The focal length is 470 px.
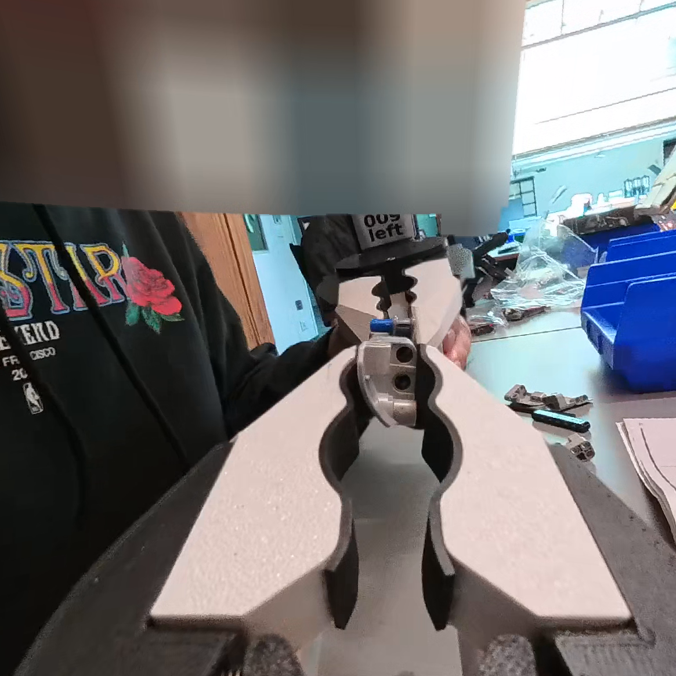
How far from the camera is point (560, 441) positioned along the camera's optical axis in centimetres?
34.3

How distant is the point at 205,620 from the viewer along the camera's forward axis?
0.200 feet

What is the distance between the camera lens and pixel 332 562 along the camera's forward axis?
6.7cm

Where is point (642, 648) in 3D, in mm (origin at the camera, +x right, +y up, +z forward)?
(39, -40, 51)

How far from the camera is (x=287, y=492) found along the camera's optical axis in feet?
0.26

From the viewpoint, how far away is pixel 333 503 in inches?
3.06

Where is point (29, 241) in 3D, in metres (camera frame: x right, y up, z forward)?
(-0.153, 0.044, 0.264)

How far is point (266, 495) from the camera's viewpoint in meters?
0.08

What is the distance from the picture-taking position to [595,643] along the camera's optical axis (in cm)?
5.2

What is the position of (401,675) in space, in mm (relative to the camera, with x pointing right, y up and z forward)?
(26, -141, 175)

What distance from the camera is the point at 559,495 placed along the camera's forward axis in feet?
0.25

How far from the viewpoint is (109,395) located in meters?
0.28
